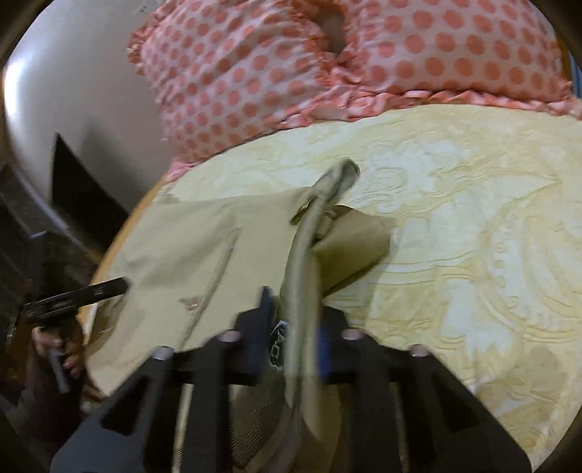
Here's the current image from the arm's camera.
Estimate depth: the point at x=309, y=49. 270 millimetres.
Estimate the distance from the camera to the point at x=314, y=57. 277 millimetres.
What's the z-distance of the point at x=355, y=308 from the camera? 119 millimetres.
If I'm looking through this camera, how far away is the point at x=394, y=229? 135 millimetres.
Depth to the point at x=311, y=328, please. 87 millimetres.
Which one is farther, camera-wise: the point at x=267, y=122 or the point at x=209, y=283? The point at x=267, y=122.
